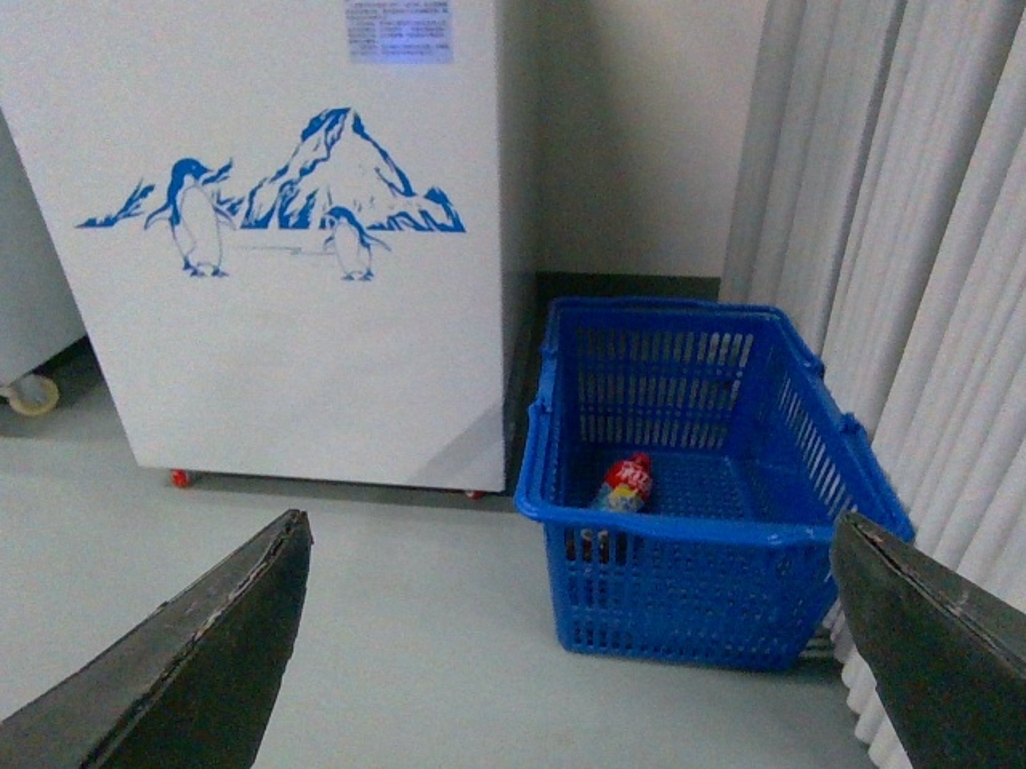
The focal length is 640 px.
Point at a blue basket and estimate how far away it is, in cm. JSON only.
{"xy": [725, 465], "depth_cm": 95.0}
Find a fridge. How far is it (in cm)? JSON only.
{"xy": [282, 188], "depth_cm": 66.3}
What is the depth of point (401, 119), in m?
0.62
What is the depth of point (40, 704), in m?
0.06
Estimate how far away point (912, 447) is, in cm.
54.7
